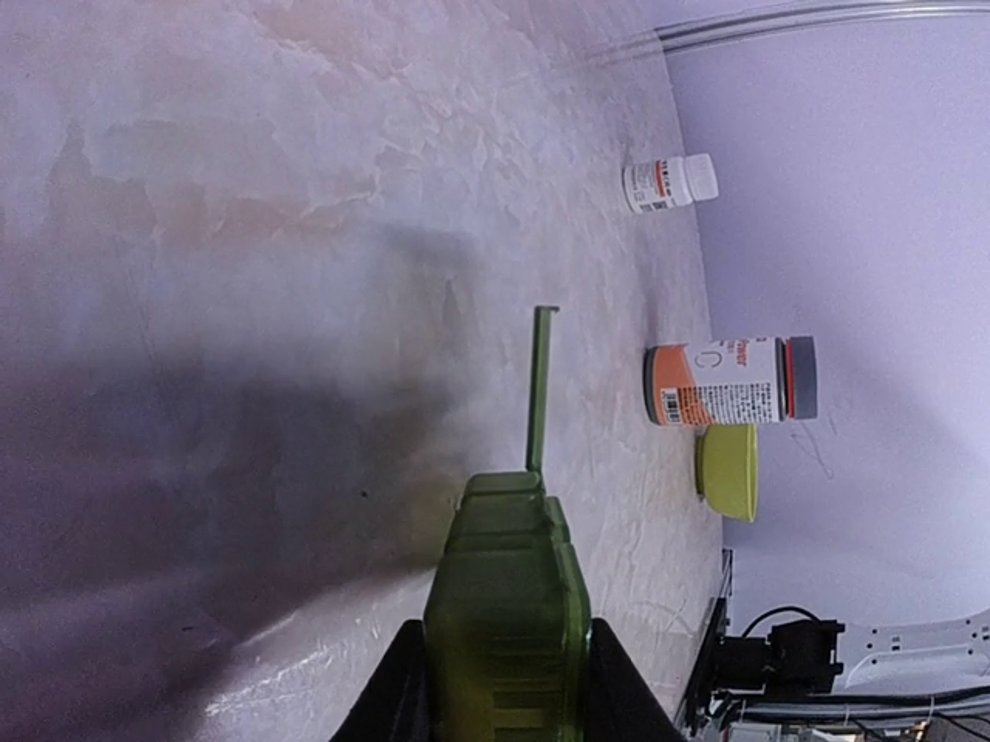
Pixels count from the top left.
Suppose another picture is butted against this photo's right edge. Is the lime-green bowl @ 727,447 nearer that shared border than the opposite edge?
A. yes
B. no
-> A
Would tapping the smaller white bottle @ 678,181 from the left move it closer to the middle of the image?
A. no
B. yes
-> A
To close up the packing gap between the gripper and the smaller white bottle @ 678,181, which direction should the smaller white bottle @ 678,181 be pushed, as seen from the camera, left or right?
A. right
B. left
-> B
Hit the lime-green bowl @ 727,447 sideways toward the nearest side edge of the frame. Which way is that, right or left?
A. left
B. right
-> B
